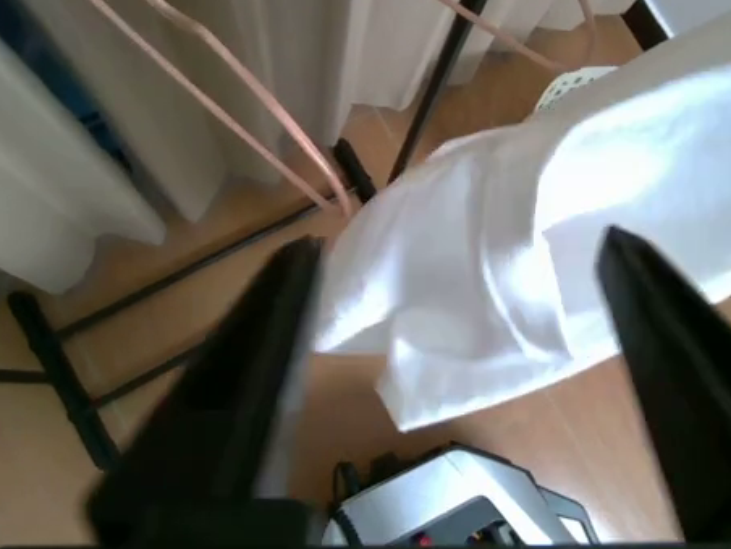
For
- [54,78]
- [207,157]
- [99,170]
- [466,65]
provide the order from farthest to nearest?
[466,65] → [207,157] → [99,170] → [54,78]

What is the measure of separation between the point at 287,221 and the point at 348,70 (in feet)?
1.268

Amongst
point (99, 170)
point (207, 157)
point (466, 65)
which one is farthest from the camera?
point (466, 65)

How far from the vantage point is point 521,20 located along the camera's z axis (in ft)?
4.073

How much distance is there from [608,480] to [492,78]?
106.6cm

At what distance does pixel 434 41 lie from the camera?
1063 mm

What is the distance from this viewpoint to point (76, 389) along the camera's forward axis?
1117 millimetres

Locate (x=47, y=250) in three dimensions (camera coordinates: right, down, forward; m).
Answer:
(-0.575, -0.045, 1.020)

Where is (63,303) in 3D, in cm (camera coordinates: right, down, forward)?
(-62.2, 6.0, 116.1)

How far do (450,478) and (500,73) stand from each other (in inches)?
41.26

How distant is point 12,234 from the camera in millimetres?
906

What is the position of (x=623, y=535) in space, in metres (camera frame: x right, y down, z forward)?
(0.604, 0.612, 1.173)

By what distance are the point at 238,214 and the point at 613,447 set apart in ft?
3.433

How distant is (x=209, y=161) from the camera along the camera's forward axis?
109.2 cm

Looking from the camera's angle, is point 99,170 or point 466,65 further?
point 466,65

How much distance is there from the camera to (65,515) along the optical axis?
3.560ft

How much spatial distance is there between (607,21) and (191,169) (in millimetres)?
1247

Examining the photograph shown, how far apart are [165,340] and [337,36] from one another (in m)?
0.716

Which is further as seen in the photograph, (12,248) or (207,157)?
(207,157)

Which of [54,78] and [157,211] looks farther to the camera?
[157,211]

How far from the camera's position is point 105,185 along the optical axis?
0.879m

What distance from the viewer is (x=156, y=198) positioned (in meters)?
1.078

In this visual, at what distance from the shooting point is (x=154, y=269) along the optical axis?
1.195 m
